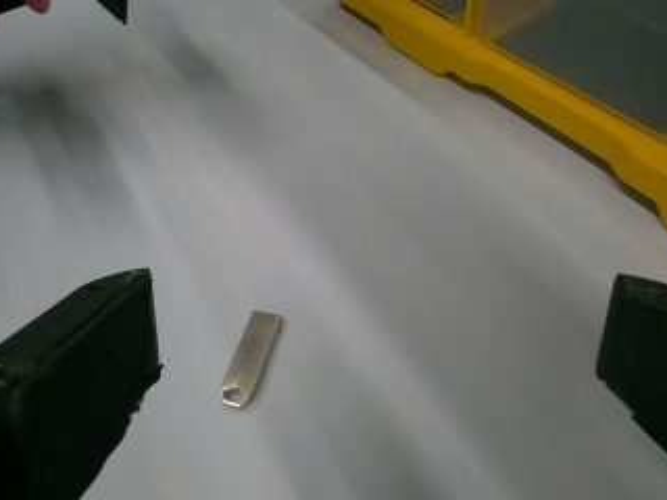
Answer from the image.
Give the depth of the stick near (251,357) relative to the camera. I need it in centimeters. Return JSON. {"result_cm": 17.2}
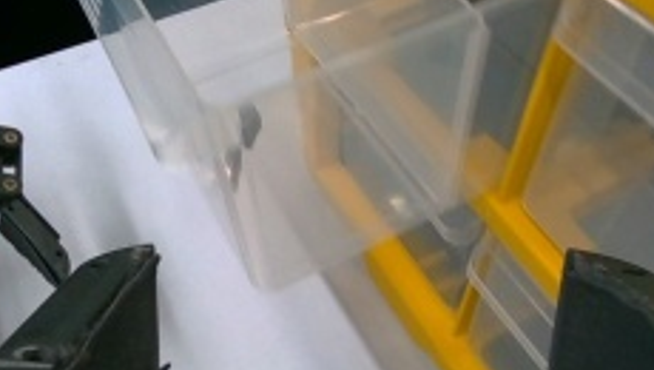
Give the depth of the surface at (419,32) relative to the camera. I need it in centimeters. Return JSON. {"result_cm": 15.5}
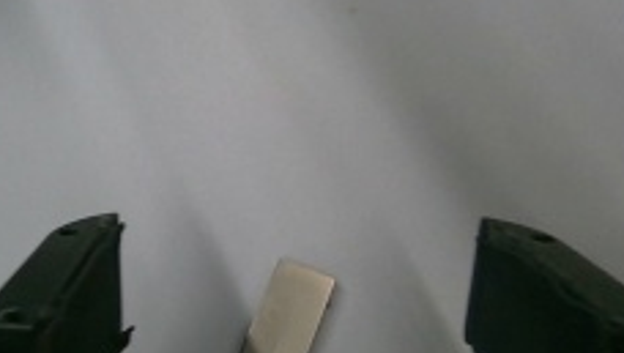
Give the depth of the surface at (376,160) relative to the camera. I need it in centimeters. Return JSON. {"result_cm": 13.3}
